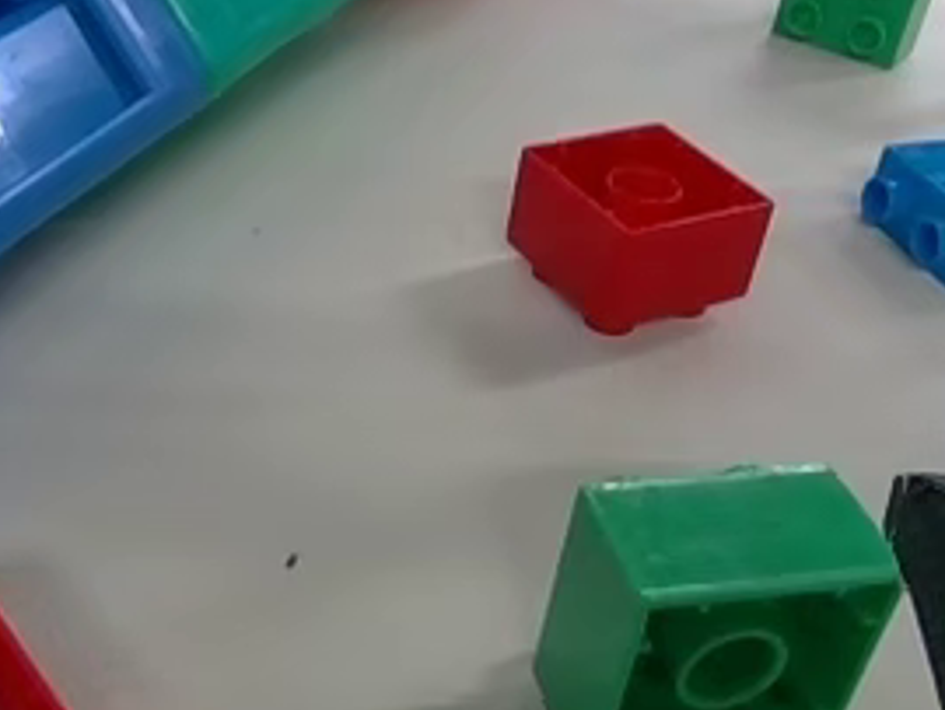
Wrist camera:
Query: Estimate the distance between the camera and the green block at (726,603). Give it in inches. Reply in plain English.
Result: The distance from the camera to the green block at (726,603) is 5.7 in.
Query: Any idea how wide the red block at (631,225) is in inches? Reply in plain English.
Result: Side to side, the width of the red block at (631,225) is about 1.7 in.
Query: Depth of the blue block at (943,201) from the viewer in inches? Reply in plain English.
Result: The photo places the blue block at (943,201) at a depth of 10.2 in.
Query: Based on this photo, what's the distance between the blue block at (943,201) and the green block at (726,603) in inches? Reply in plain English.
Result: The direct distance between the blue block at (943,201) and the green block at (726,603) works out to 5.8 in.
